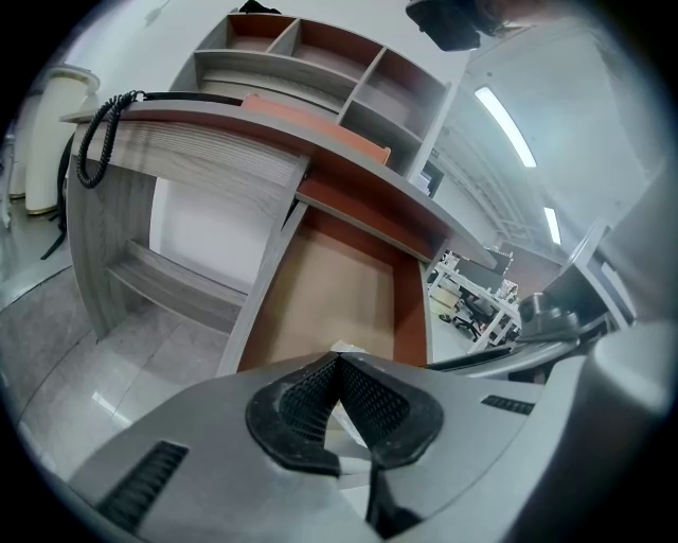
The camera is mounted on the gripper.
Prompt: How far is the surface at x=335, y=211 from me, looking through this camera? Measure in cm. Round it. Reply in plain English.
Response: The surface at x=335, y=211 is at a depth of 18 centimeters.

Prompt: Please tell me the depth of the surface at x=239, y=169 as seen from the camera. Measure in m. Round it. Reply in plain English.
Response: The range from the camera to the surface at x=239, y=169 is 0.14 meters.

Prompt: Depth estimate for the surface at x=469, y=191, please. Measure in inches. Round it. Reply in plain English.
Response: In this image, the depth of the surface at x=469, y=191 is roughly 124 inches.

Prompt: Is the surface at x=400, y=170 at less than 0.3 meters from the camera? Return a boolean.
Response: False

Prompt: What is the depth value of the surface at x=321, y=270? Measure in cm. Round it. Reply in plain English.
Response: The range from the camera to the surface at x=321, y=270 is 21 centimeters.

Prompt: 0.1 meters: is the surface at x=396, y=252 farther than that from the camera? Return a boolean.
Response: True

